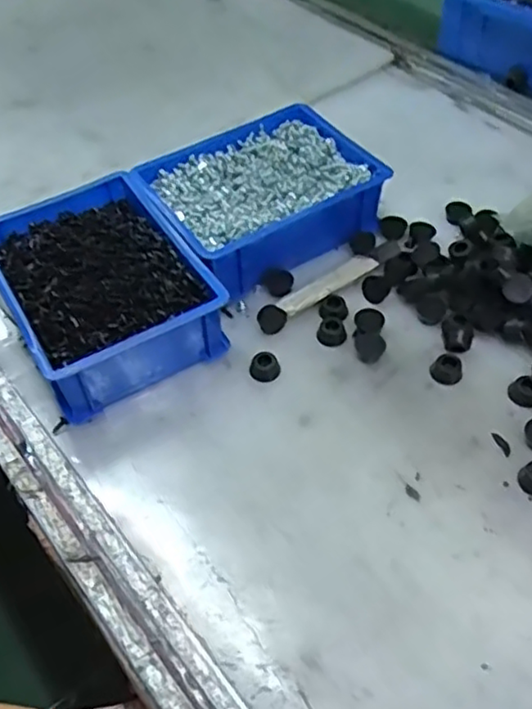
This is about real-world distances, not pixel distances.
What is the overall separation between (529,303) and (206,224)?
28.0cm

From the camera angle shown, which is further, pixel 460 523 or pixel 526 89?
pixel 526 89

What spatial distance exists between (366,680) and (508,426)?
0.212 meters

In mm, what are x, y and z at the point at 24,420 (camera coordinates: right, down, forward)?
(-186, 51, 503)

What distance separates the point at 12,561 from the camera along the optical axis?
1311 mm

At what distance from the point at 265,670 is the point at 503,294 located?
1.137ft

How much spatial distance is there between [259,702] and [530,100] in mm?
715

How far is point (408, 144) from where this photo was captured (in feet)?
2.399

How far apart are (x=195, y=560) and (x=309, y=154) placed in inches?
15.49

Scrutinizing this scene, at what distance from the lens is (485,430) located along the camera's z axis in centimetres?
48.9

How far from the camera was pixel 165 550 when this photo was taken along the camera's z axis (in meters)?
0.438

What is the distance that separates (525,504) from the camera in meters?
0.450

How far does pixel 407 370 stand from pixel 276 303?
0.123 metres

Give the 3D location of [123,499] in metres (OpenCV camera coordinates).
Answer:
(-0.102, 0.103, 0.466)

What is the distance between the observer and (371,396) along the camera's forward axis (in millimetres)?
513

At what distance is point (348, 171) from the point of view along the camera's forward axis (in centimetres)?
61.6

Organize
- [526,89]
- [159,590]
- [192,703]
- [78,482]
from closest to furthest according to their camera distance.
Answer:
1. [192,703]
2. [159,590]
3. [78,482]
4. [526,89]

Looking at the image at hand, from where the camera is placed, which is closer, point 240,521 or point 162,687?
point 162,687

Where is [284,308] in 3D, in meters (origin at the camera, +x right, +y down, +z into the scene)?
(0.016, -0.039, 0.560)

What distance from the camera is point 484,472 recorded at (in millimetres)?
468

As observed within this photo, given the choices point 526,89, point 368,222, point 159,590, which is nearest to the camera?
point 159,590

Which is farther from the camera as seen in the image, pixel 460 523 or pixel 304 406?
pixel 304 406

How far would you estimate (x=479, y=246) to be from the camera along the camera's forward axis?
0.582 meters
